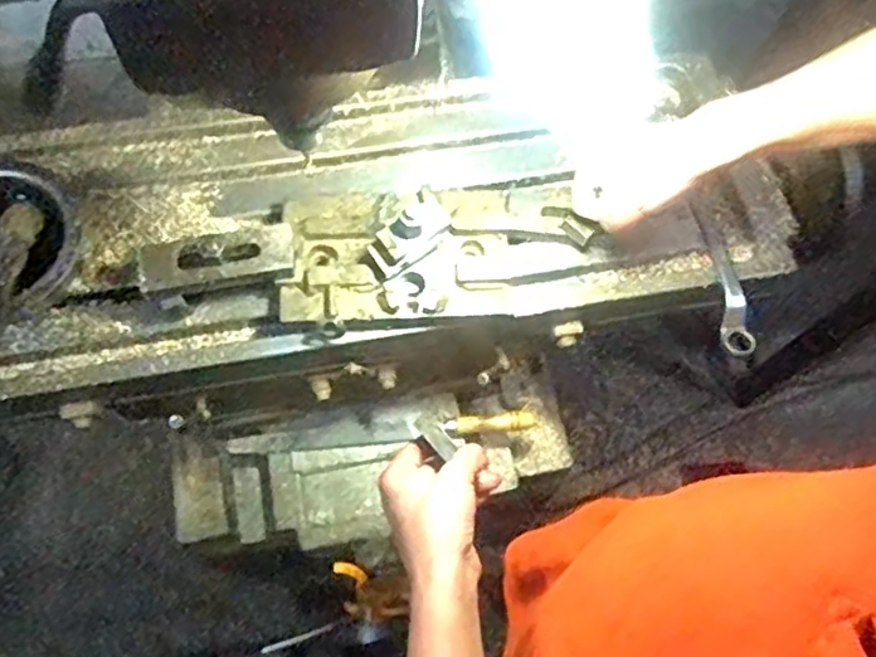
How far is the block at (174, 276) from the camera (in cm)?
55.5
